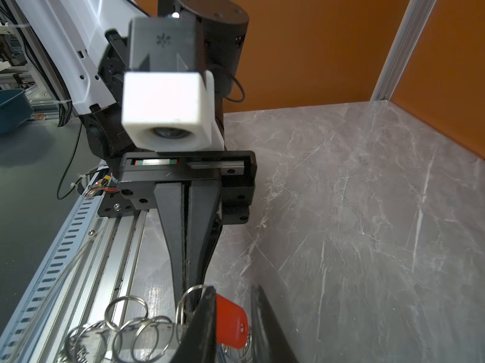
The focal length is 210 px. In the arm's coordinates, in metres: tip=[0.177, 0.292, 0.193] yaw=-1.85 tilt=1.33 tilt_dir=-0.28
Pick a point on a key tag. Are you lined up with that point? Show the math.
Key tag: pixel (231, 315)
Going straight down, the gripper lands at: (230, 330)
Offset right in the image ≈ 0.000 m
Offset up in the image ≈ 0.007 m
Image right, in the arm's axes = (cos(yaw), sin(yaw)) = (cos(-1.85), sin(-1.85)) = (-0.276, -0.961)
Image up, in the arm's axes = (-sin(yaw), cos(yaw)) = (0.961, -0.276)
Move = offset right * image right + offset up * image up = 0.000 * (-0.276, -0.961) + 0.007 * (0.961, -0.276) = (0.007, -0.002) m
Goal = tip + move = (0.177, 0.292) + (0.007, -0.002) = (0.184, 0.290) m
Distance to move = sqrt(0.007^2 + (-0.002)^2) = 0.007 m
Lined up (within 0.02 m)? 0.007 < 0.02, so yes
